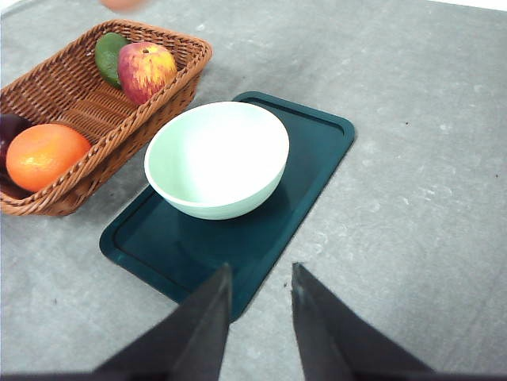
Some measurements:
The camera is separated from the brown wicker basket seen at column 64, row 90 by 18.6 in.
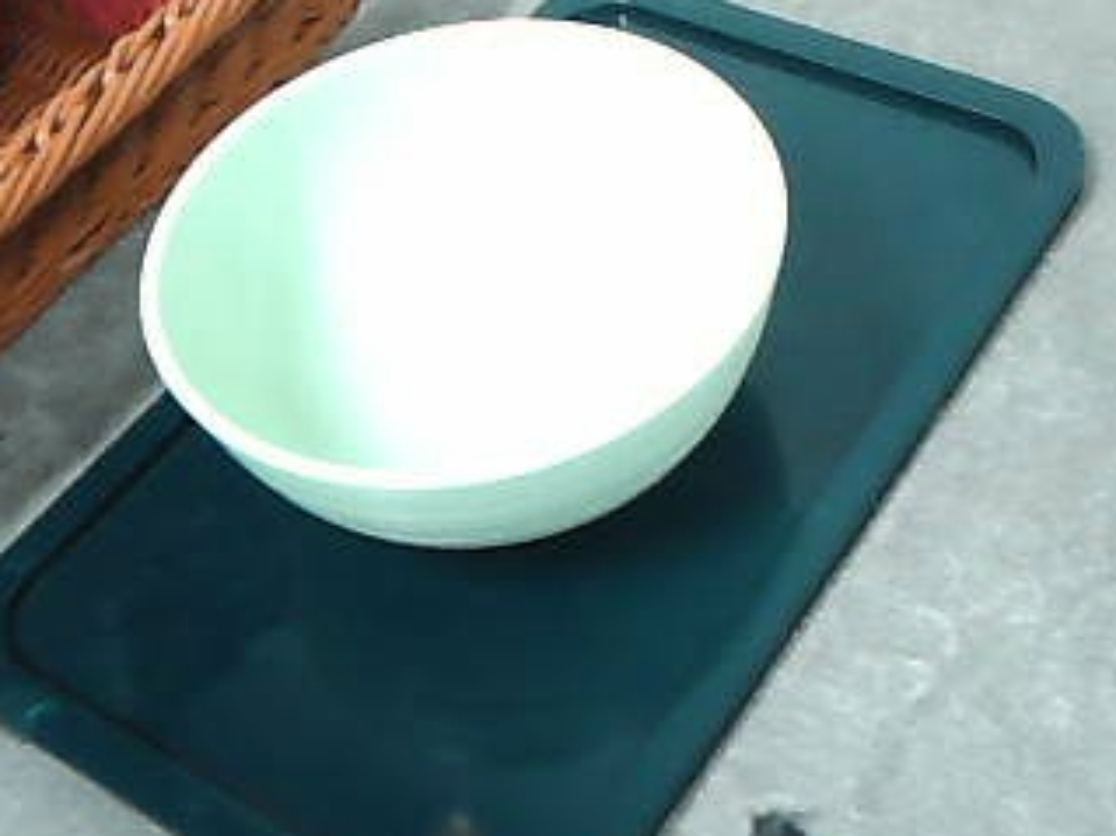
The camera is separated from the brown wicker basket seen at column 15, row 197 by 14.0 in.
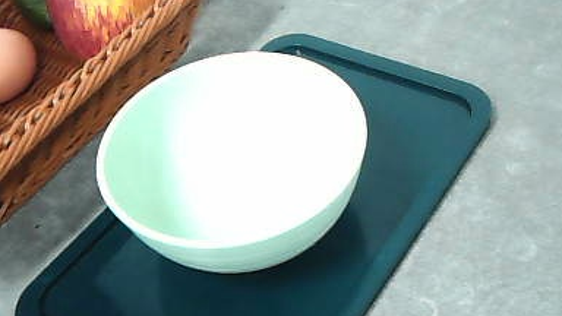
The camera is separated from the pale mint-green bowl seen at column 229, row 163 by 14.5 in.
